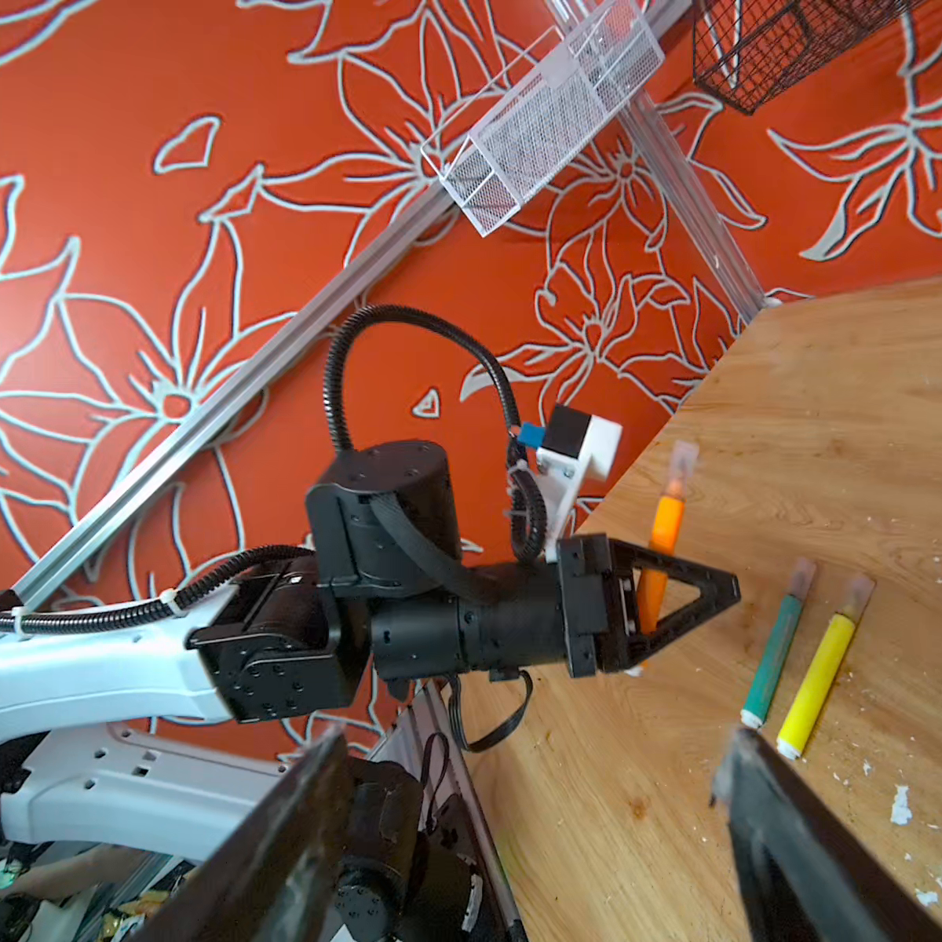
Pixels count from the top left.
If this photo were cut into a left photo and a right photo, which one, left or right, would the green pen located at (793, 603) mostly fit into?
Right

If you covered the half of the photo that does show the green pen located at (793, 603), which half would stay visible, left or right?
Left

